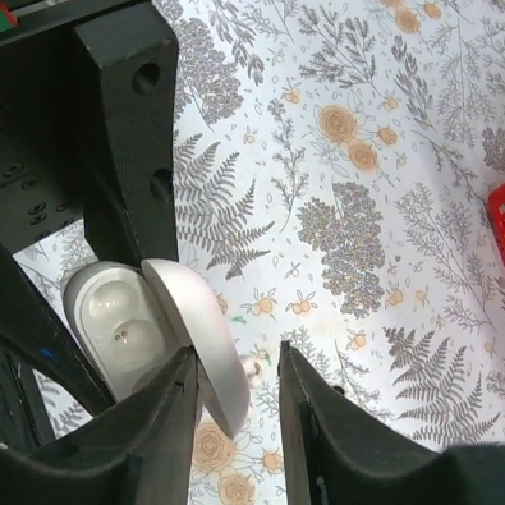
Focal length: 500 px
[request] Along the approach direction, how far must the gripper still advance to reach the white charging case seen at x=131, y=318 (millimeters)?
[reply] 9 millimeters
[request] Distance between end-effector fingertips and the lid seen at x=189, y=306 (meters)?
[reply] 0.022 meters
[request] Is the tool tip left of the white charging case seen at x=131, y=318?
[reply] no
